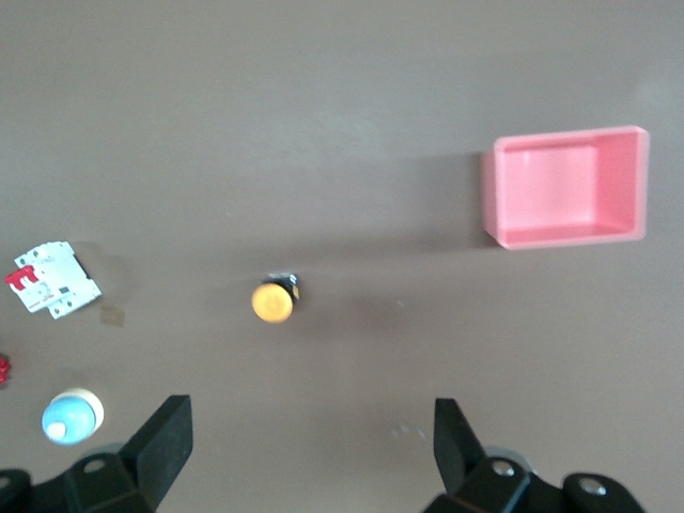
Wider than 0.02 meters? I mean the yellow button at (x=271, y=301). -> yep
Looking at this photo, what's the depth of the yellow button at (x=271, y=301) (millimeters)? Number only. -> 420
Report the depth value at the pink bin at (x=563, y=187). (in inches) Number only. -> 18.8
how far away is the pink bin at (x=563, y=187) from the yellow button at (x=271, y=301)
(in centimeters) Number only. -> 35.6
